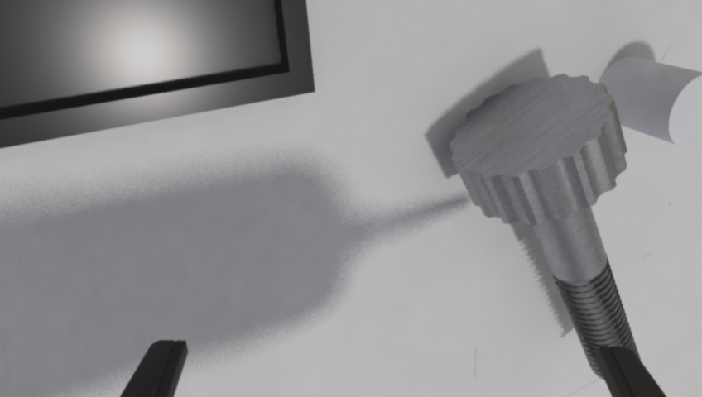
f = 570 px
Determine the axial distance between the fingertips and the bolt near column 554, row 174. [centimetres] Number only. 3.1
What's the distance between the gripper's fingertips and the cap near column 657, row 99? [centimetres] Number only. 12.0
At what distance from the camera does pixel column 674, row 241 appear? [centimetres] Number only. 26.0
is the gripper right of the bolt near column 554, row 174 no
